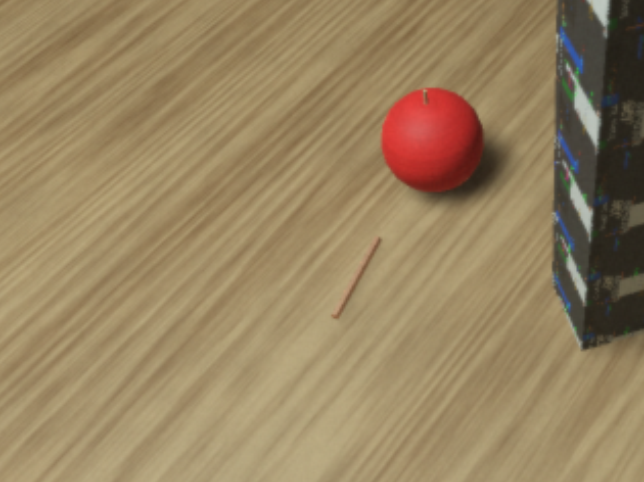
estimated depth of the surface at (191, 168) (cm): 60.9
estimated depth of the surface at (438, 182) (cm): 50.8
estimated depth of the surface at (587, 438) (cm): 40.0
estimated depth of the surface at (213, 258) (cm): 54.7
